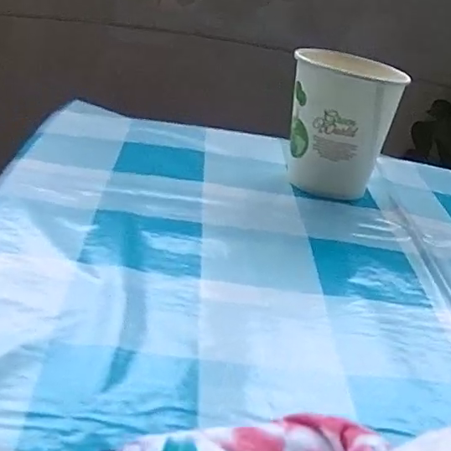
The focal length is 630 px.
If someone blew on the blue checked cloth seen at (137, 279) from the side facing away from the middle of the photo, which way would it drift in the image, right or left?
right
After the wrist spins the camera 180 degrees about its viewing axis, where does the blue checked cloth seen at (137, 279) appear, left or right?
right
